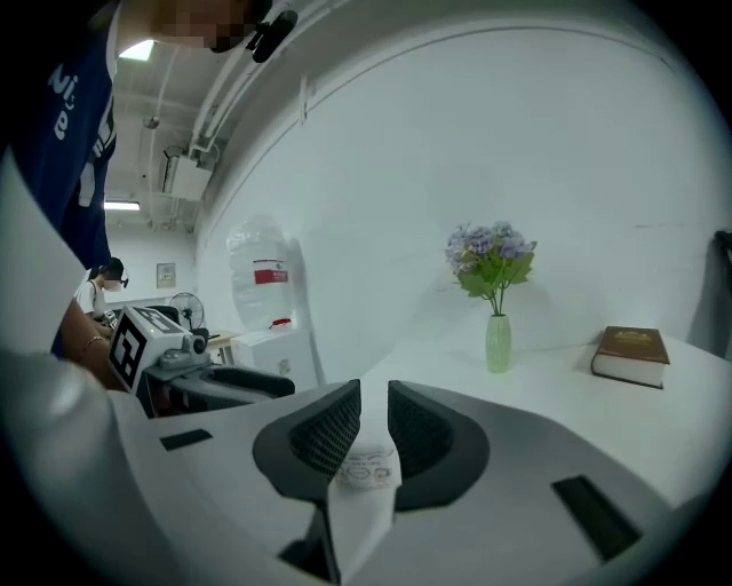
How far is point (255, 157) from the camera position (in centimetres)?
119.5

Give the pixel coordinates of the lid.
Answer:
[368, 472]

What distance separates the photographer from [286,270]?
2.640ft

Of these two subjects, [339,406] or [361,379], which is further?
[361,379]

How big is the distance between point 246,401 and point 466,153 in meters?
0.73

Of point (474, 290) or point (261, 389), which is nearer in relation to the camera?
point (261, 389)

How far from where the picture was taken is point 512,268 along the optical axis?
257 millimetres

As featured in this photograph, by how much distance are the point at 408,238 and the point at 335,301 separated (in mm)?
389

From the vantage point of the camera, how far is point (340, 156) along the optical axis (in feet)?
2.18

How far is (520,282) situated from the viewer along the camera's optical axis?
0.871 ft

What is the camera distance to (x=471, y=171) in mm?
411

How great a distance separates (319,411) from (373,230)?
1.994 feet

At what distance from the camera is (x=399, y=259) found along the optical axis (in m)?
0.56

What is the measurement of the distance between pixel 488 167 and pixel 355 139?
22.67 inches

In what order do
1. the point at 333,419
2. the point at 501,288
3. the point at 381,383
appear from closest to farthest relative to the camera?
the point at 333,419 < the point at 501,288 < the point at 381,383

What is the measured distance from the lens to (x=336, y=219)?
69.2 centimetres

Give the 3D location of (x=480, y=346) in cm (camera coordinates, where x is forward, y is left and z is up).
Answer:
(44.2, -32.9, -15.0)

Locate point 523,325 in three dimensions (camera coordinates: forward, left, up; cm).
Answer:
(37.8, -42.7, -8.5)
